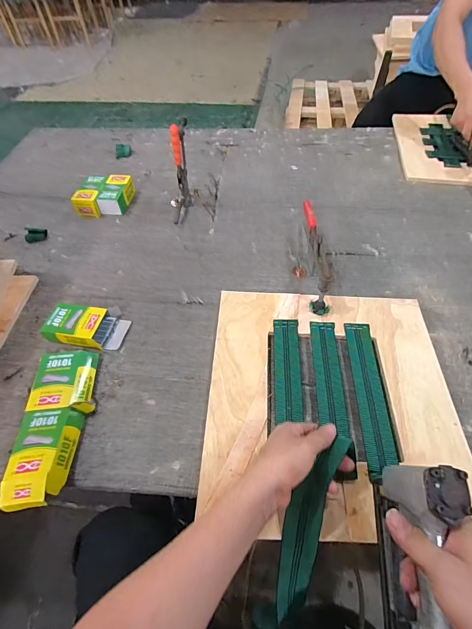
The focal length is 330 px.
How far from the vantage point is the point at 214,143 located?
1.142 metres

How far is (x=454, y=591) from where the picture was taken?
0.936 ft

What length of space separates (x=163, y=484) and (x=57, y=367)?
28.3 centimetres

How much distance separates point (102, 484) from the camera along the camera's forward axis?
0.500 metres

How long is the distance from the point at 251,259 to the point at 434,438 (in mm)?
509

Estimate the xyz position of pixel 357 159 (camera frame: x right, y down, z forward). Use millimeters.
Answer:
(388, -493, 1053)

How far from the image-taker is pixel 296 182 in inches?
38.95

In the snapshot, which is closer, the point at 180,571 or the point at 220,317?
the point at 180,571

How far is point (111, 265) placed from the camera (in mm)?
799

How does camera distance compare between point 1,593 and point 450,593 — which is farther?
point 1,593

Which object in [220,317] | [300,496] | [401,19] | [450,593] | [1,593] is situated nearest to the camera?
[450,593]

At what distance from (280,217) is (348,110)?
1856 mm

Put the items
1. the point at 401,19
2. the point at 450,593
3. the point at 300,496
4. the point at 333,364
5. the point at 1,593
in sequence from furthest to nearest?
the point at 401,19, the point at 1,593, the point at 333,364, the point at 300,496, the point at 450,593

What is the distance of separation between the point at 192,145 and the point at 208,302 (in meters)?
0.717

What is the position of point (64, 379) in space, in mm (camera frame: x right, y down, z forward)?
(-303, 116, 585)

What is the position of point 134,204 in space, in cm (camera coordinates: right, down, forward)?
(-28.8, -31.3, 94.2)

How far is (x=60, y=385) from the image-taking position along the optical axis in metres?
0.576

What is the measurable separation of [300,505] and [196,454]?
6.87 inches

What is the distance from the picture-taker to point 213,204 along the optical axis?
0.932 m

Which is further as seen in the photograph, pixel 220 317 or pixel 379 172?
pixel 379 172

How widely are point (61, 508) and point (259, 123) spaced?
245.5 centimetres

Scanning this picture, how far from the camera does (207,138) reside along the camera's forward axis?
3.826 ft

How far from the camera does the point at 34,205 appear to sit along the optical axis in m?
0.971
